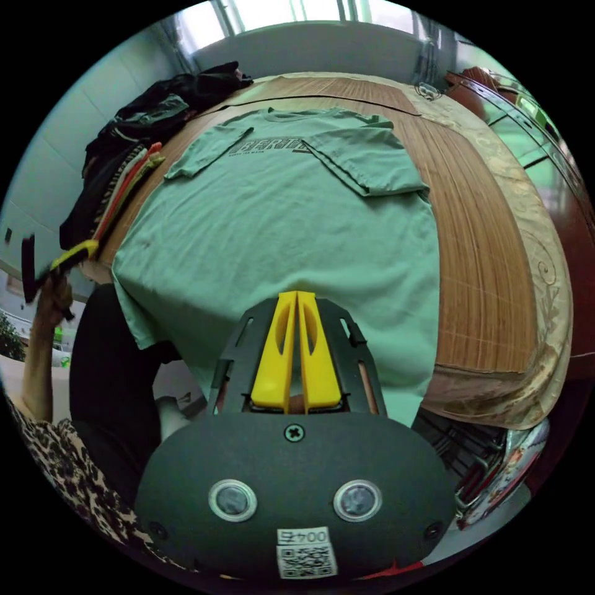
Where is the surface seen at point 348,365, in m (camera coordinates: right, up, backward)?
(0.022, -0.028, -0.072)

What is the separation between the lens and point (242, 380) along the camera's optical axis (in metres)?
0.065

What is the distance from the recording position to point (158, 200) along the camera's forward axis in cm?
27.8

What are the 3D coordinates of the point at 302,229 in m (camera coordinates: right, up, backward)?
(0.003, 0.091, -0.205)

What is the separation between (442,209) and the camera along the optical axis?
195 millimetres

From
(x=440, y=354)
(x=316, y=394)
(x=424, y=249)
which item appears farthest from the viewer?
(x=424, y=249)

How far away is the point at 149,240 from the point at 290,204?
28.0 cm

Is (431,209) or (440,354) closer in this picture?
(440,354)

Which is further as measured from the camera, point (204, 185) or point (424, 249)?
point (204, 185)

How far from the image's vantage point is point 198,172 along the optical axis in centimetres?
27.9

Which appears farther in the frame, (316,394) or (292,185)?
(292,185)

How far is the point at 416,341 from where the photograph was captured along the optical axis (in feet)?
0.509

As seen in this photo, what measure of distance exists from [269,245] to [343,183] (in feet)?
0.489

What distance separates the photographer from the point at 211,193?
0.250m

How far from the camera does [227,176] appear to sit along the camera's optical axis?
25.6cm

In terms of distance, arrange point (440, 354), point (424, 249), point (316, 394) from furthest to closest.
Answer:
point (424, 249), point (440, 354), point (316, 394)

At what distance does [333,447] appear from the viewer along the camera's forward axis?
1.60 inches

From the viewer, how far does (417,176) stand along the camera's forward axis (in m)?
0.188

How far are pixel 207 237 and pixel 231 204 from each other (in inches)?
2.58

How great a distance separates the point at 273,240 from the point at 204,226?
0.408 feet

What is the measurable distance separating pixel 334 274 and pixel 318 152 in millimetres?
244

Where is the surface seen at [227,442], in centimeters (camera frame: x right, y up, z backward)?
(-2.3, -4.4, -4.1)

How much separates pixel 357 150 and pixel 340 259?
24.2 cm
